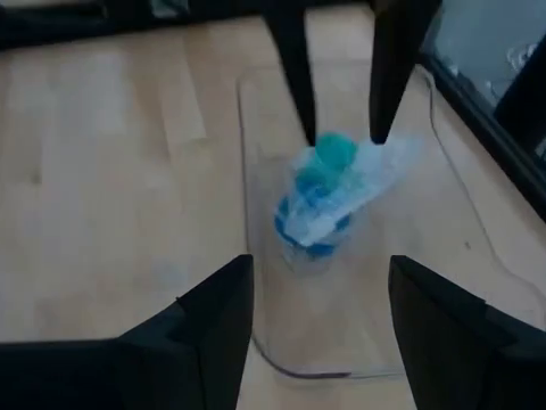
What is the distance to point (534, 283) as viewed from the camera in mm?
328

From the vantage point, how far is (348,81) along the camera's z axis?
484 mm

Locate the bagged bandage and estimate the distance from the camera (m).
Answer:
(333, 148), 0.312 m

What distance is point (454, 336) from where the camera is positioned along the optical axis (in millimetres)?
67

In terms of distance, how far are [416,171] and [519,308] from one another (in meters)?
0.163

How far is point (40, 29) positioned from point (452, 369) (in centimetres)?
61.0

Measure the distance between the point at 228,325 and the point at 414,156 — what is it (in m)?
0.384

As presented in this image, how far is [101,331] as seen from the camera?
0.976ft

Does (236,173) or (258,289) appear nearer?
(258,289)

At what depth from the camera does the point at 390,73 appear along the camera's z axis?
0.139 meters

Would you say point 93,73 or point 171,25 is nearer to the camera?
point 93,73

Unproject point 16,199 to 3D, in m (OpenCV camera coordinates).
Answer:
(-0.252, -0.005, 0.368)

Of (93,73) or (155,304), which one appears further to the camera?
(93,73)

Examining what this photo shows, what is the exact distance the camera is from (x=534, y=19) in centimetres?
203.9

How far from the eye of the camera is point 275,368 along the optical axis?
0.934ft

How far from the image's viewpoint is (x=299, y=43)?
137mm

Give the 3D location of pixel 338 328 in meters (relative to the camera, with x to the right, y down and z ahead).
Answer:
(0.054, 0.102, 0.302)

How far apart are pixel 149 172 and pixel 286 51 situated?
286mm
